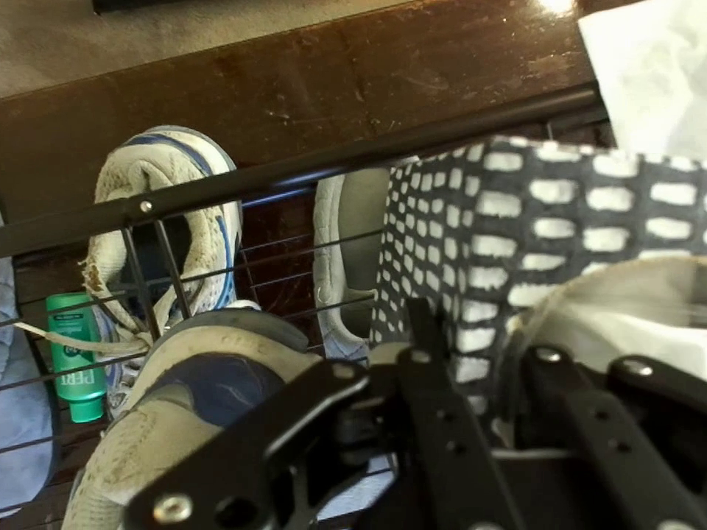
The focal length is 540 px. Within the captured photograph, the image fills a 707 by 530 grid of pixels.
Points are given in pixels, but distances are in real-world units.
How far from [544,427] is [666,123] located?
0.653 feet

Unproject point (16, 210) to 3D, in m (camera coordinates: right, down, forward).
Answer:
(-0.347, -0.056, 0.560)

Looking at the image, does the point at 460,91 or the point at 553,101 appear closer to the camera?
the point at 553,101

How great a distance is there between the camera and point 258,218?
1.905 ft

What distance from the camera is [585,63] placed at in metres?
0.56

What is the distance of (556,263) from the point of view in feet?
0.41

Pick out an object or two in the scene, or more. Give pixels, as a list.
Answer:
- side wall (425,235)

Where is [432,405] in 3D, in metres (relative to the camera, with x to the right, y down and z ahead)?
(0.015, 0.026, 0.100)

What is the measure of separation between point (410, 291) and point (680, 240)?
0.08 metres

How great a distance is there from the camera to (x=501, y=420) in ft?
0.45

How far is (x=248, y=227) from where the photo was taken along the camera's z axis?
583 millimetres

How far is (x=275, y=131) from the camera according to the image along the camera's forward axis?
56.1 centimetres

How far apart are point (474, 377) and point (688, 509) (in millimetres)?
65

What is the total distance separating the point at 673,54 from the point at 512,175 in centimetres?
18.2

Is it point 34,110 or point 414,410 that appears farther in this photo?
point 34,110

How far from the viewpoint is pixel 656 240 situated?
0.12m

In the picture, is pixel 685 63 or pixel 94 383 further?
pixel 94 383

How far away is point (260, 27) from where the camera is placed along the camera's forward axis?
1.29m
